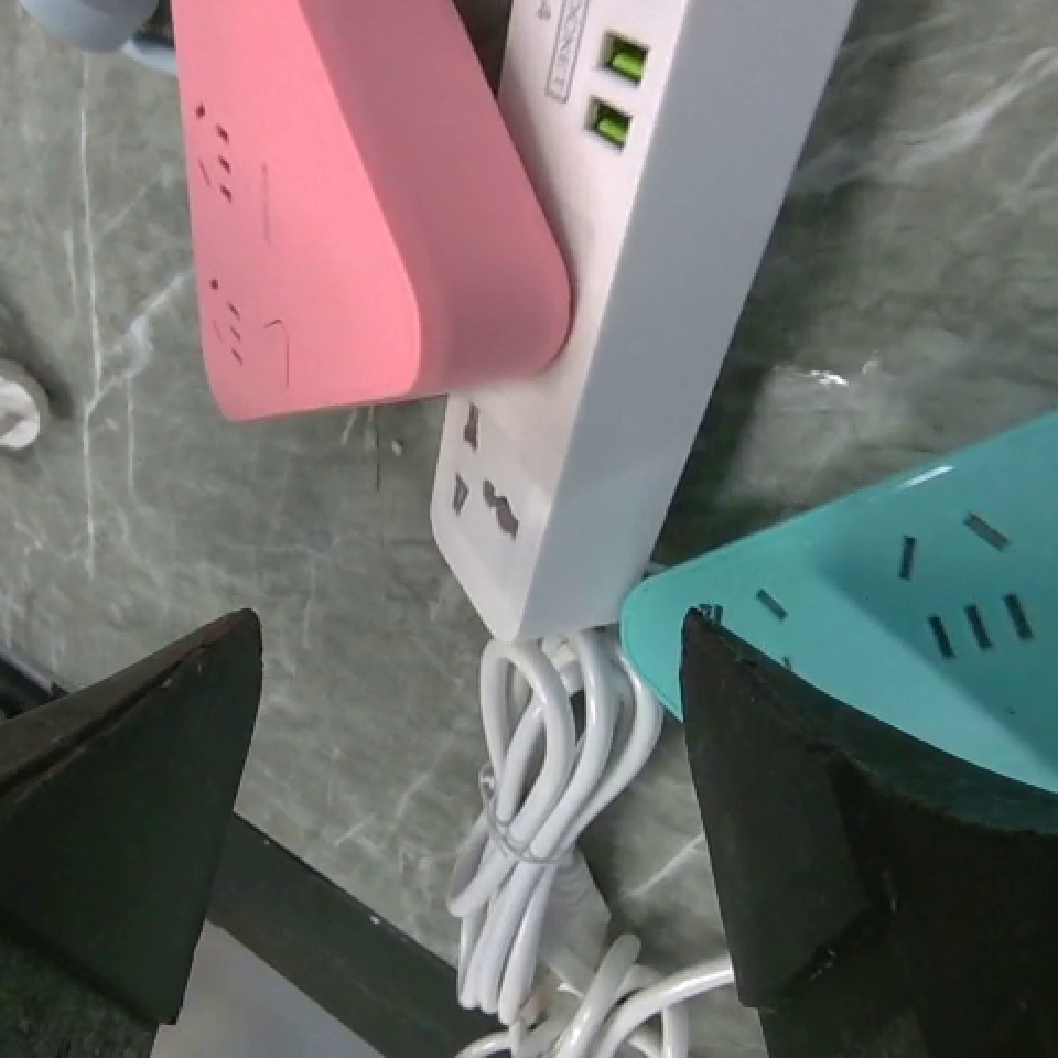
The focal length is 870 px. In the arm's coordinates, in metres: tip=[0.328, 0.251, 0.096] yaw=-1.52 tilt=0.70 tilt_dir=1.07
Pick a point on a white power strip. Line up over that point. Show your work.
White power strip: at (660, 115)
Where the gripper would land: (584, 538)
Error right in the image ≈ 0.012 m
Error up in the image ≈ 0.078 m
Image right, in the arm's axes = (cos(yaw), sin(yaw)) = (cos(-1.52), sin(-1.52)) = (0.051, -0.999)
Image up, in the arm's axes = (-sin(yaw), cos(yaw)) = (0.999, 0.051)
Move = error right · image right + error up · image up = 0.012 · (0.051, -0.999) + 0.078 · (0.999, 0.051) = (0.079, -0.008) m
Target = tip + move = (0.328, 0.251) + (0.079, -0.008) = (0.407, 0.243) m
Length of the move = √(0.079² + (-0.008)²) = 0.079 m
Lined up before moving (within 0.02 m)? 0.079 ≥ 0.02, so no
